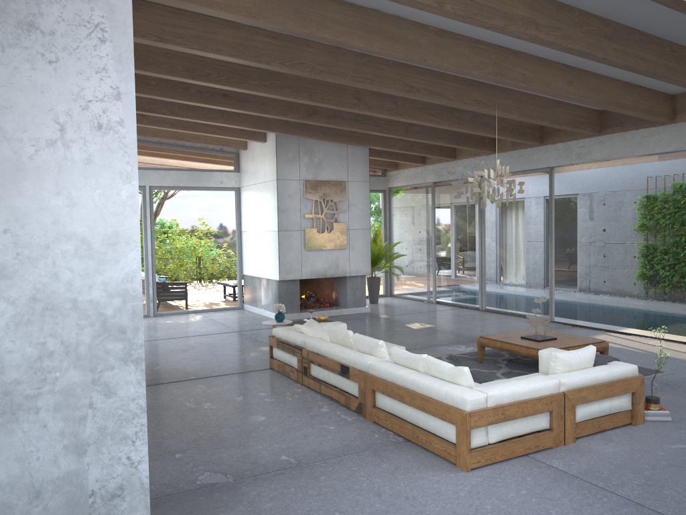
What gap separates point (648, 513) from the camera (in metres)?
3.54

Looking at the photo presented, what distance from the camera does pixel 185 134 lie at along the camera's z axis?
1191 cm

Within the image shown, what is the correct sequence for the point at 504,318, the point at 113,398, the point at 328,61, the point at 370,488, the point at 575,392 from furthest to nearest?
the point at 504,318, the point at 328,61, the point at 575,392, the point at 370,488, the point at 113,398

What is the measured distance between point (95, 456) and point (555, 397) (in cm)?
352

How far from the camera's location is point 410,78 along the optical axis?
25.0ft

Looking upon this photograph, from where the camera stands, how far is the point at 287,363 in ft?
23.0

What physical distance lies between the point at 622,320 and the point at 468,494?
8.41 meters

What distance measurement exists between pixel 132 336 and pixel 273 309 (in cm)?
950

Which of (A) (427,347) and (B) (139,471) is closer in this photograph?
(B) (139,471)

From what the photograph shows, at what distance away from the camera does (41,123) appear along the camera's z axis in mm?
2045

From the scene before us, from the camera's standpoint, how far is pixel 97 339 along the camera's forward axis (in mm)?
2154

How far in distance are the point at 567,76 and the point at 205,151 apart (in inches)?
307

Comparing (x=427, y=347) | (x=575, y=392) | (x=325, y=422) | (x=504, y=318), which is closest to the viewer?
(x=575, y=392)

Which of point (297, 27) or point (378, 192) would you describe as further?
point (378, 192)

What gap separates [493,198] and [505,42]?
1.78m

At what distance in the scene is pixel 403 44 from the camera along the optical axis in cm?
614

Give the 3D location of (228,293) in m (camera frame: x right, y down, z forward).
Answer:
(-2.52, 0.79, 13.04)

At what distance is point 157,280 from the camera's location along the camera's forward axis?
12301 mm

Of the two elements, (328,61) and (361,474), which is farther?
(328,61)

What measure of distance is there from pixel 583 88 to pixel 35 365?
7.22m

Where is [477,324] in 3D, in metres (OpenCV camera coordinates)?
(2.37, 1.18, 10.50)

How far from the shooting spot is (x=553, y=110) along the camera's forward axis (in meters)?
8.86

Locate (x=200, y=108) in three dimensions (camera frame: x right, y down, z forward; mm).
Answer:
(-2363, -2474, 9861)
